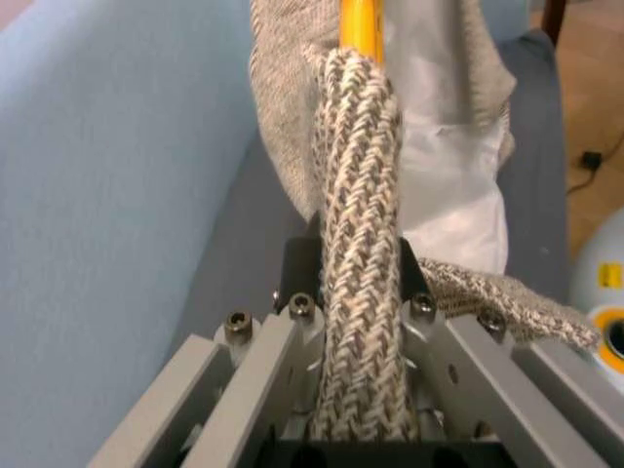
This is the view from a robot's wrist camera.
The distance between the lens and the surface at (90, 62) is 48 centimetres.
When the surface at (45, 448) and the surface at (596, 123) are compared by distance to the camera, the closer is the surface at (45, 448).
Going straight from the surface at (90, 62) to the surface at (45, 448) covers 42 centimetres.
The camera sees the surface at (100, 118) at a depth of 48 centimetres.
